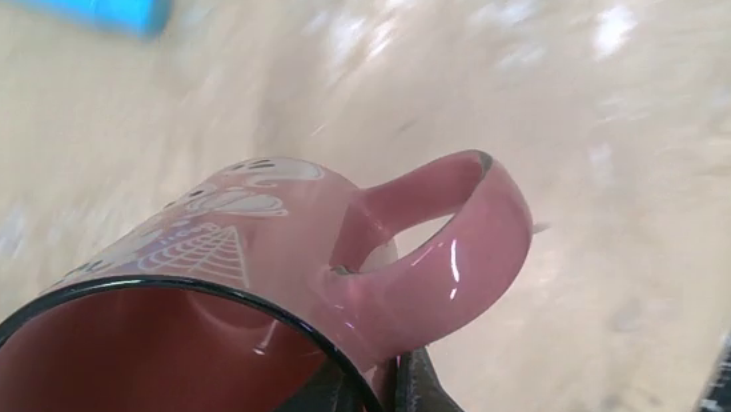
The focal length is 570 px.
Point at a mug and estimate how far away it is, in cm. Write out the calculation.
Pixel: (256, 287)
Endpoints: (20, 310), (485, 310)
Span in pixels = 485 - 20 = 465 px
True span ≈ 8.7 cm
Depth = focal length × true span / span in pixels = 570 × 8.7 / 465 = 10.7 cm
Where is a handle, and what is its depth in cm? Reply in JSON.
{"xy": [417, 298], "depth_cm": 10.9}
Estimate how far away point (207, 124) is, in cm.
29.9
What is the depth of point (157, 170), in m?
0.305
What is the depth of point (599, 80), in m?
0.299
